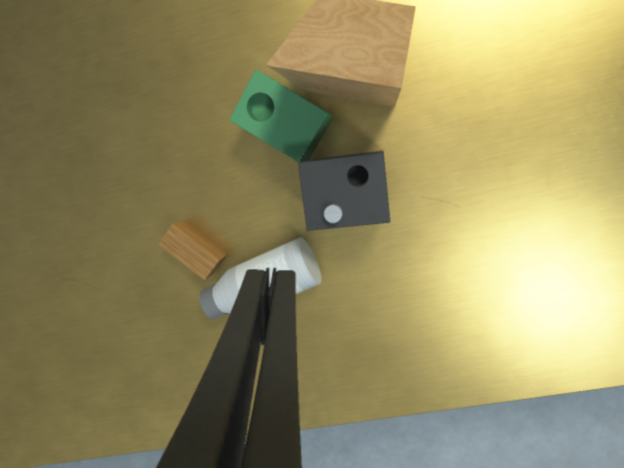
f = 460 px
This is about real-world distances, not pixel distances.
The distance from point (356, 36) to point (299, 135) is 8.4 cm.
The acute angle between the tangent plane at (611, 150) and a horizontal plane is 0°.
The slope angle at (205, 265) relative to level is 0°.
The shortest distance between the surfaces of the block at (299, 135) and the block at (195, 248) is 11.1 cm.
